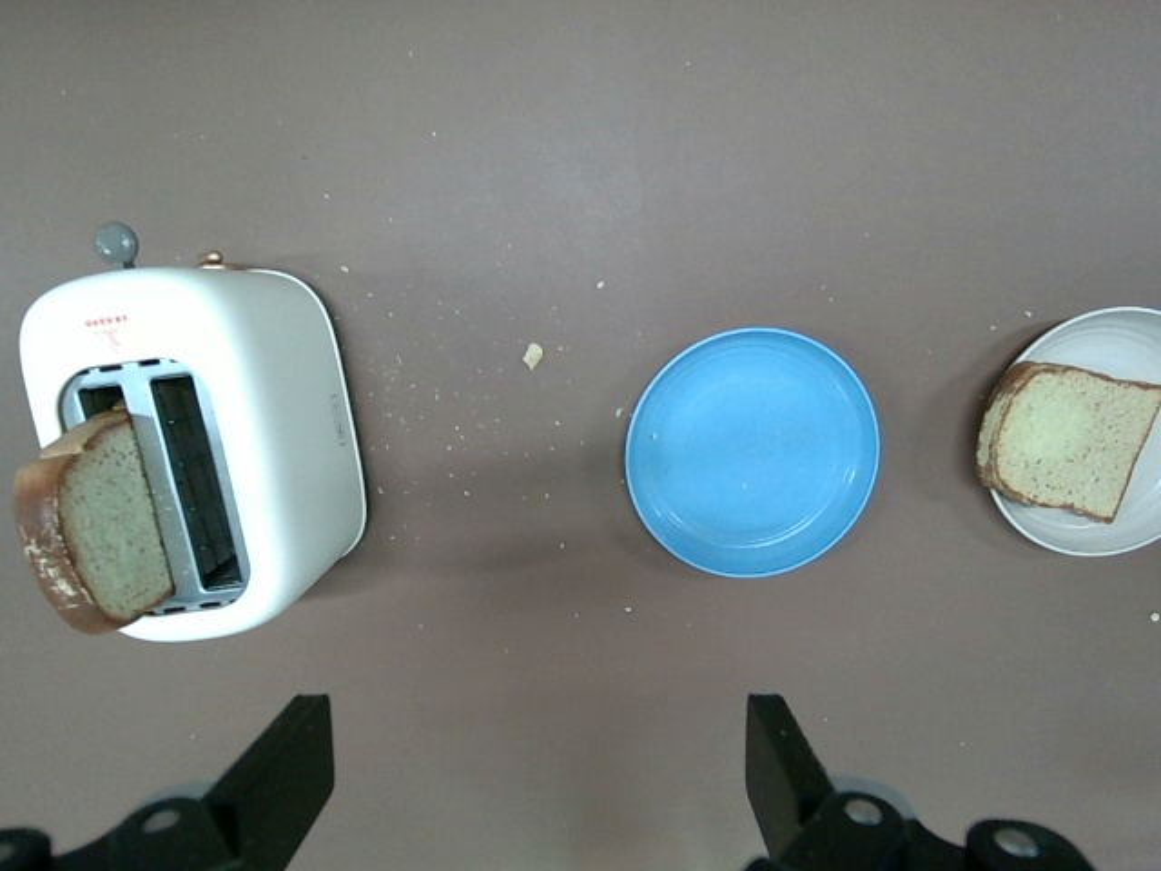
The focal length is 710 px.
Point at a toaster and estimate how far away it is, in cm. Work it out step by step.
Location: (214, 352)
Opposite edges: (161, 268), (237, 632)
Span in the image = sqrt((237 - 161)**2 + (632 - 268)**2) = 372 px
Actual span ~ 21.6 cm
Depth = focal length * actual span / span in the image = 710 * 21.6 / 372 = 41.2 cm
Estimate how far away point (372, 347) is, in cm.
54.9
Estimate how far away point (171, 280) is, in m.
0.387
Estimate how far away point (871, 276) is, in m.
0.544
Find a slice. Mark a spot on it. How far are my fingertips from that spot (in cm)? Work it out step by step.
Where the fingertips would meet: pixel (542, 709), depth ~ 16.4 cm
Slice: pixel (86, 518), depth ~ 35.3 cm
Ahead = object depth - fingertip depth = 35.3 - 16.4 = 18.9 cm
Right of the fingertips ~ -24.3 cm
Down from the fingertips ~ -2.4 cm
Straight-line distance = sqrt(ahead**2 + right**2 + down**2) = sqrt(18.9**2 + (-24.3)**2 + (-2.4)**2) = 30.9 cm
